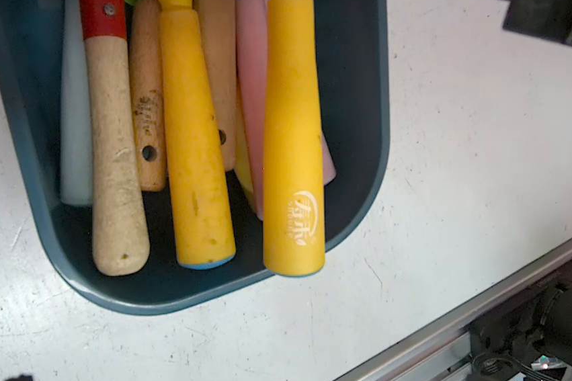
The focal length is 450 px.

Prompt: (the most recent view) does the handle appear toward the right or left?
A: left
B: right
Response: A: left

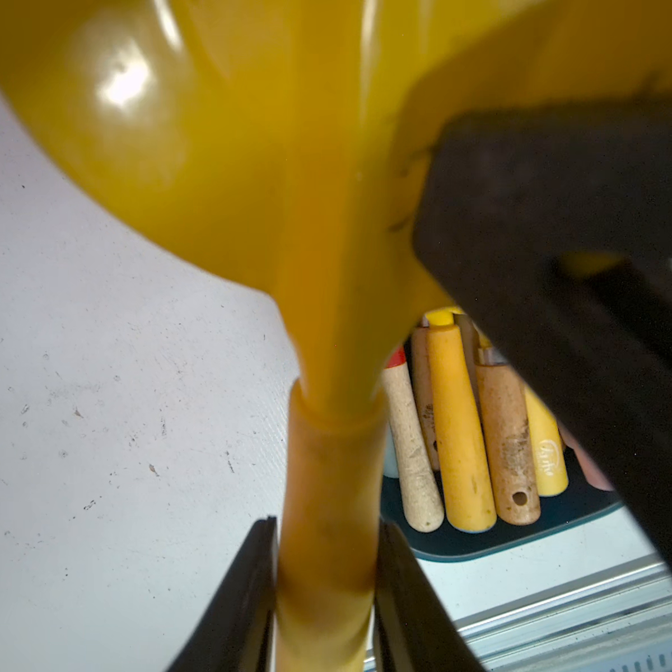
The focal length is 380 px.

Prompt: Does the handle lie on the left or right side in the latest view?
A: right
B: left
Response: A: right

